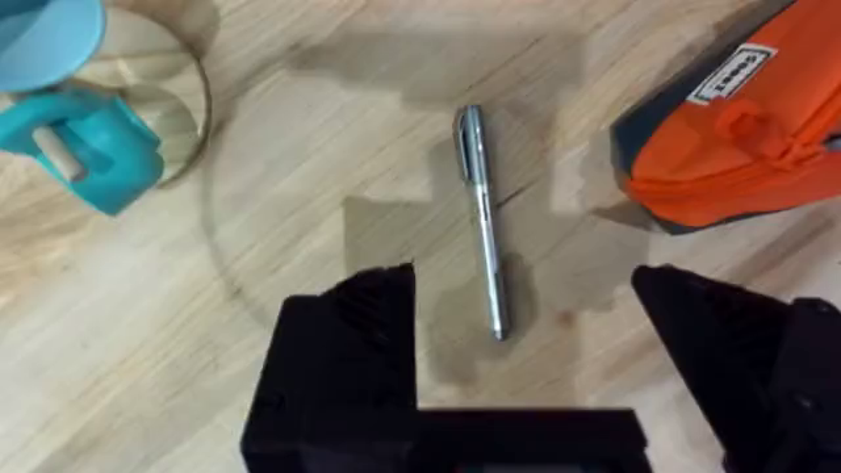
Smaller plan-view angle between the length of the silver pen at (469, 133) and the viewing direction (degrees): 6
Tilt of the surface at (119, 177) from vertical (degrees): 28
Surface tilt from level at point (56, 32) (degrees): 13
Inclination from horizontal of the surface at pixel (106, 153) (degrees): 49
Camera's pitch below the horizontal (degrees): 80
